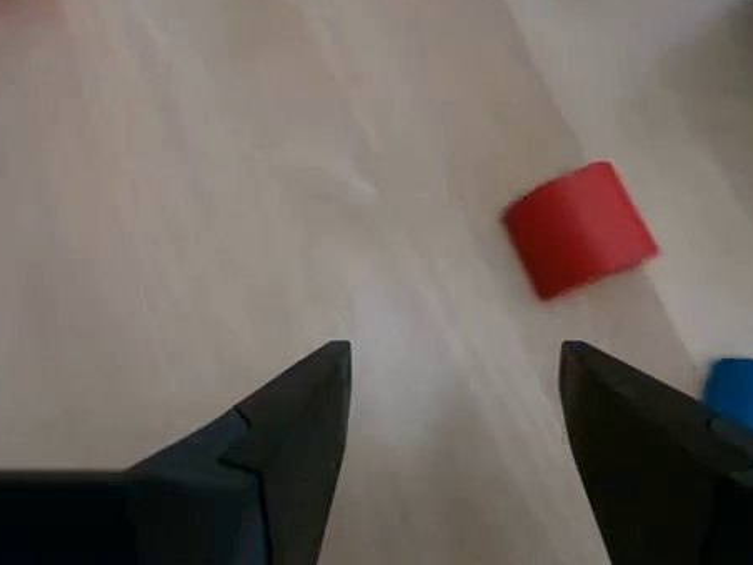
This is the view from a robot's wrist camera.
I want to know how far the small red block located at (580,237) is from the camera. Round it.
0.14 m, roughly.
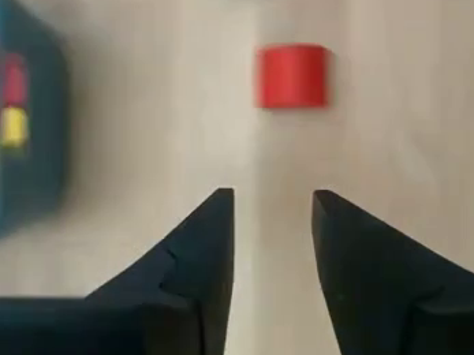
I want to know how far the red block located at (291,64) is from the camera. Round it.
0.22 m, roughly.
